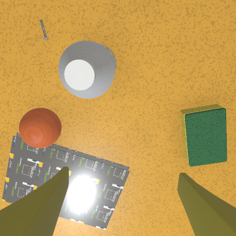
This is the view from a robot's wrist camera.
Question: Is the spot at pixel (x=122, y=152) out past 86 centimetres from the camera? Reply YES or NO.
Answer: NO

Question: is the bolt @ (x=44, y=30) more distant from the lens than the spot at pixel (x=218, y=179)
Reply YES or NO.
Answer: NO

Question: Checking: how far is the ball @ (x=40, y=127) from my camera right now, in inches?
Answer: 11.8

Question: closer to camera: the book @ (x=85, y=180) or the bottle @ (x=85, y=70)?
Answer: bottle

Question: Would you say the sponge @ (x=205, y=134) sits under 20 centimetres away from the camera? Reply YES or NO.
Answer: NO

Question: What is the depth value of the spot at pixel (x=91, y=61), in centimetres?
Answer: 21.1

